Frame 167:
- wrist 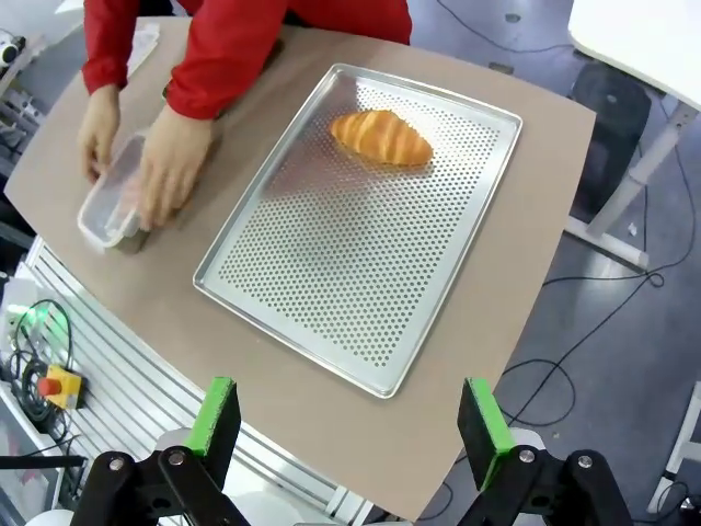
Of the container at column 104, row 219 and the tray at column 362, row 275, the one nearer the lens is the tray.
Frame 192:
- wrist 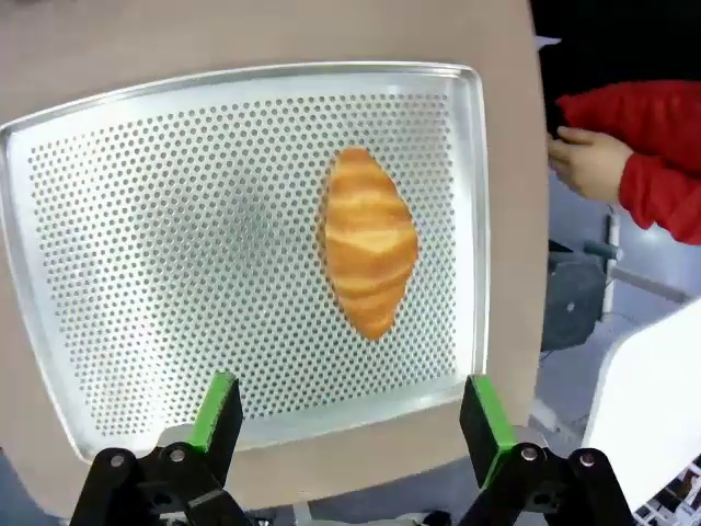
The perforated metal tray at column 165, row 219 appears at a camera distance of 0.27 metres.
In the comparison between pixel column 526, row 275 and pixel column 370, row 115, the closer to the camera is pixel column 370, row 115.
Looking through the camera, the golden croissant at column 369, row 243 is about 0.27 metres away.
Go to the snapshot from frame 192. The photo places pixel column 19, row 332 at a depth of 0.25 metres.
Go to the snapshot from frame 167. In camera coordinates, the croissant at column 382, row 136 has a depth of 0.47 metres.
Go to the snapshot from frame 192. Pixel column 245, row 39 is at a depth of 0.26 metres.
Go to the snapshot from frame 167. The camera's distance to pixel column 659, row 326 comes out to 1.14 metres.
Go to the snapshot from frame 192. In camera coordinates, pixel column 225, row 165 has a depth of 0.27 metres.
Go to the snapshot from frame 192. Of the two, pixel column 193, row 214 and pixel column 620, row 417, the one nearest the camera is pixel column 193, row 214.
